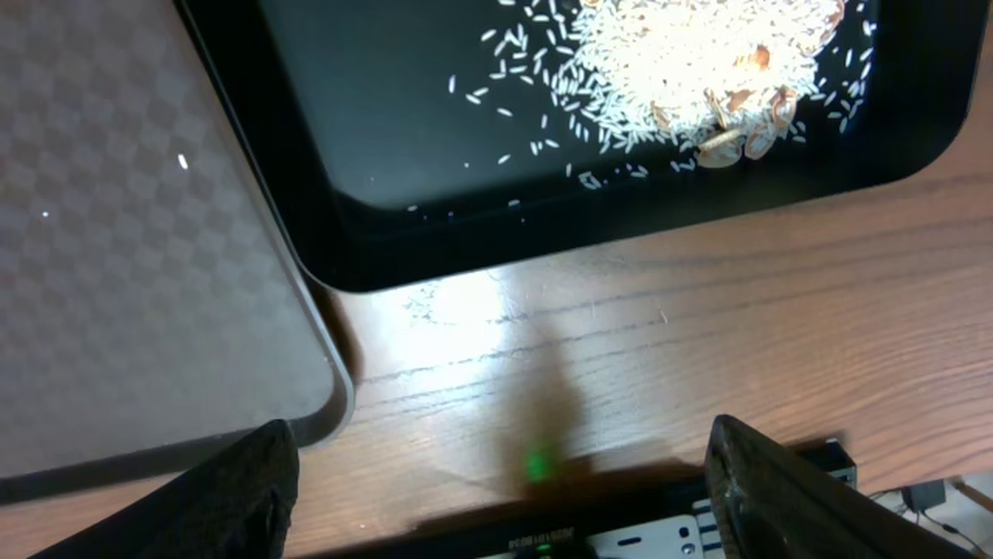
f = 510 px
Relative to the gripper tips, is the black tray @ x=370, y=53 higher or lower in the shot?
higher
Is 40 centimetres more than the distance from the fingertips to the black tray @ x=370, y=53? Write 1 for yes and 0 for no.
1
